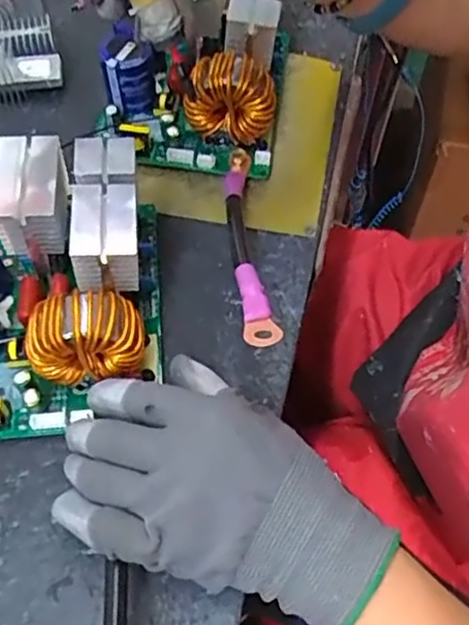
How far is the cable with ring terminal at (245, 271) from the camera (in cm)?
36.6
